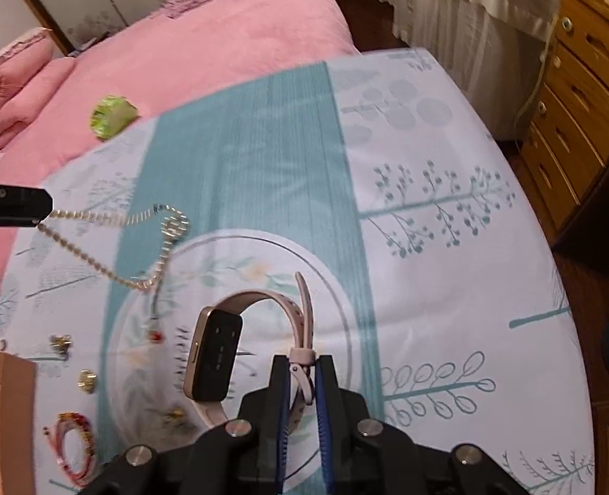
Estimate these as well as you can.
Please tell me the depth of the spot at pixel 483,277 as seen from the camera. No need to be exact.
19 cm.
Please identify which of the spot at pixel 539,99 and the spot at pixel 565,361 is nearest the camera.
The spot at pixel 565,361.
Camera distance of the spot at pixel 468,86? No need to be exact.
93 cm.
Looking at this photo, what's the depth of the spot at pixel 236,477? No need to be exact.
6 cm.
